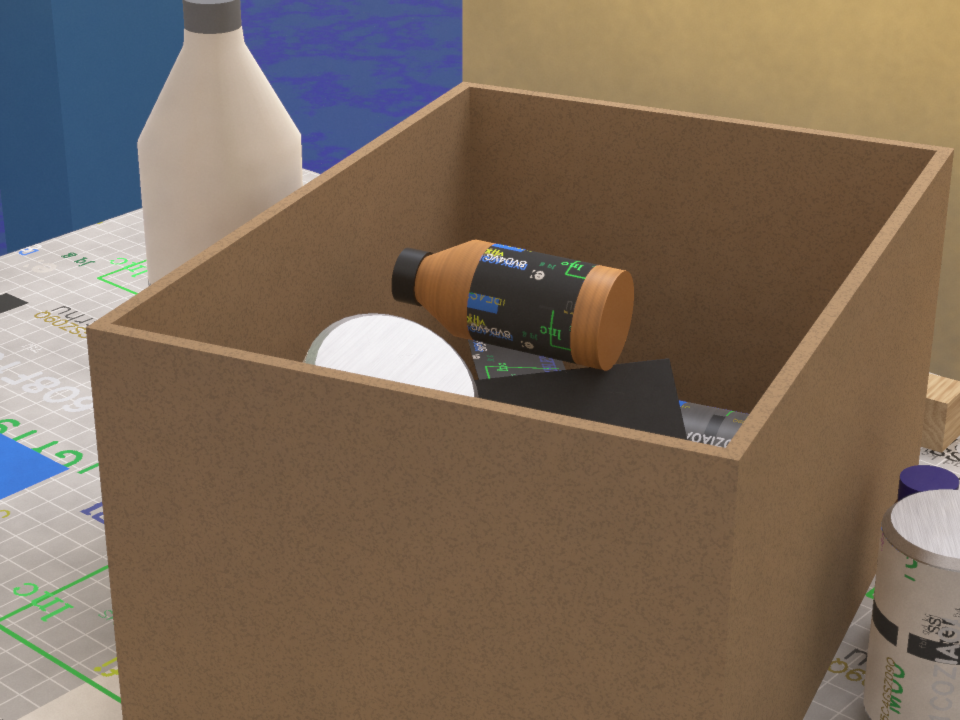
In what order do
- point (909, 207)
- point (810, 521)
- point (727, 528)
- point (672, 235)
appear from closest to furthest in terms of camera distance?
1. point (727, 528)
2. point (810, 521)
3. point (909, 207)
4. point (672, 235)

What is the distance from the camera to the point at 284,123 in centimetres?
103.1

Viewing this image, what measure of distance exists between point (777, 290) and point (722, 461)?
41.3 cm

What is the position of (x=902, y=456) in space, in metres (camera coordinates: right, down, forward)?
(0.240, 0.055, 1.096)

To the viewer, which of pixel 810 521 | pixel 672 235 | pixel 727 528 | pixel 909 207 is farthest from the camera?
pixel 672 235

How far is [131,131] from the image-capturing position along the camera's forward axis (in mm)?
2858

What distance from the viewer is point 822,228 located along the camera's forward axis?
3.654ft

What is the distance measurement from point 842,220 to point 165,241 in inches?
15.11

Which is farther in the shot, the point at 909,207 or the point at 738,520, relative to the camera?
the point at 909,207

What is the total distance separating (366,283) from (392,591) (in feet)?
0.95

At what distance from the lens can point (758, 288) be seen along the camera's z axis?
114.6 centimetres

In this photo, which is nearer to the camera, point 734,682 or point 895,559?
point 734,682

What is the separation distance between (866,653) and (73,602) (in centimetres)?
42.8

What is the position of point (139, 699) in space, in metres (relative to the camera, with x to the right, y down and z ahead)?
(-0.164, 0.164, 0.932)

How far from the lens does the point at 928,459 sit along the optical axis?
1.21 metres

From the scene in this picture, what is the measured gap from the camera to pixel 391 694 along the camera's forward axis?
2.831 feet

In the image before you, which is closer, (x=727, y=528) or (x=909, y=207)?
(x=727, y=528)

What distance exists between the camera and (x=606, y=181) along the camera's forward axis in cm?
116.0

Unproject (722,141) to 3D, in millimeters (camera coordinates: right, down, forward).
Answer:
(141, -127, 1118)

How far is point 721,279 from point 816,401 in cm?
30.7

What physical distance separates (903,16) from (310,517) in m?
0.87

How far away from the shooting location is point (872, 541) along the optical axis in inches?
41.50

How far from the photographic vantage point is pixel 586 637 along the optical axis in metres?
0.81
